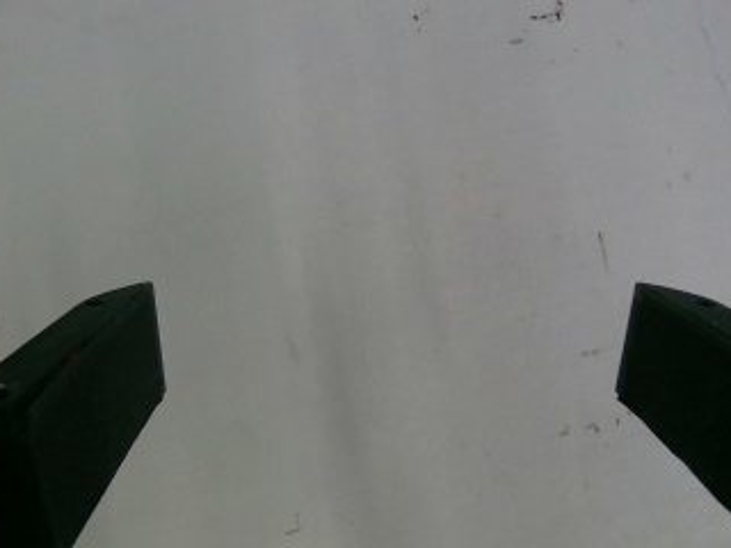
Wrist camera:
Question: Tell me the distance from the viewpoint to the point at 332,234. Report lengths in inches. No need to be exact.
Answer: approximately 8 in

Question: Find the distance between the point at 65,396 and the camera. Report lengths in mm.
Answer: approximately 63 mm

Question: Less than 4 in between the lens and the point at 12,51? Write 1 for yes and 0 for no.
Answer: 0

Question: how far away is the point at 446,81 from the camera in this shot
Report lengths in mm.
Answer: approximately 198 mm

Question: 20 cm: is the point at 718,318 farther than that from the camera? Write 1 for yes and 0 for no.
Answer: 0

